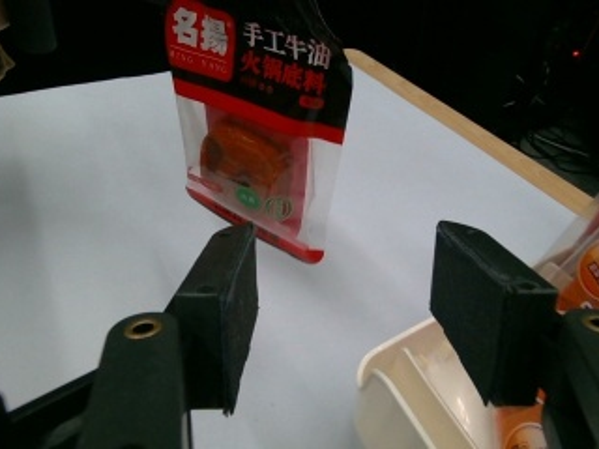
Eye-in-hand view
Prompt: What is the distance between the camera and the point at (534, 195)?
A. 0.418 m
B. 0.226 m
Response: A

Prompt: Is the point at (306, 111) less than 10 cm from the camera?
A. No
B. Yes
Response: A

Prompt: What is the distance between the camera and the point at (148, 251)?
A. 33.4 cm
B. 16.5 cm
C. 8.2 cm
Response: A

